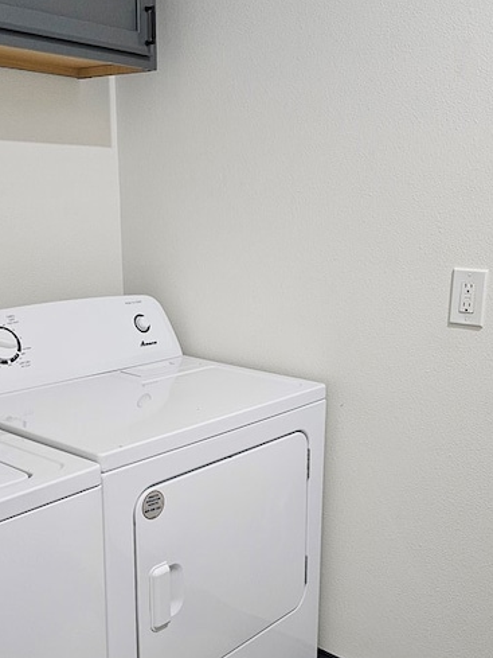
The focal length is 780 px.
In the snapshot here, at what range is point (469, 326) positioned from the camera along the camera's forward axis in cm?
161

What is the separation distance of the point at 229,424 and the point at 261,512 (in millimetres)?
242

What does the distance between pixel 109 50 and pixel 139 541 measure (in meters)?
1.15

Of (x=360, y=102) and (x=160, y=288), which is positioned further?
(x=160, y=288)

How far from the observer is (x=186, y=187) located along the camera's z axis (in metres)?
2.09

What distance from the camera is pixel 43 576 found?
122cm

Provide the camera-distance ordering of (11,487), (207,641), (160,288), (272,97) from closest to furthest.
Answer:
(11,487) → (207,641) → (272,97) → (160,288)

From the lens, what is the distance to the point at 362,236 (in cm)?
175

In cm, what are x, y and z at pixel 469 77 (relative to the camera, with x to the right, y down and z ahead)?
(43, -48, 156)

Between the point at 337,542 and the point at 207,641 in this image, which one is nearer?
the point at 207,641

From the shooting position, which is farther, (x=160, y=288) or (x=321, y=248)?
(x=160, y=288)

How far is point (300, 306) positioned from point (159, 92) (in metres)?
0.70

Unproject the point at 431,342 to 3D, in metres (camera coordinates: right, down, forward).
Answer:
(0.40, 0.03, 1.67)

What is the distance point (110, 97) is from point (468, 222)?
112 centimetres

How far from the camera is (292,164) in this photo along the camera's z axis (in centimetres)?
186

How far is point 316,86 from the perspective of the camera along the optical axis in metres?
1.79

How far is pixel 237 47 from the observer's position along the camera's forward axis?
1.92 meters

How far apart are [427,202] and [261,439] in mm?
599

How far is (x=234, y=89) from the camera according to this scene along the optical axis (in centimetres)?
194

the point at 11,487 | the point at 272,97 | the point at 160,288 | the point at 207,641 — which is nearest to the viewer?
the point at 11,487

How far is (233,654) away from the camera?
1.64m

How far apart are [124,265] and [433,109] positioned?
1044 millimetres

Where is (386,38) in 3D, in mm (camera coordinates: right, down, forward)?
(287, -591, 1668)
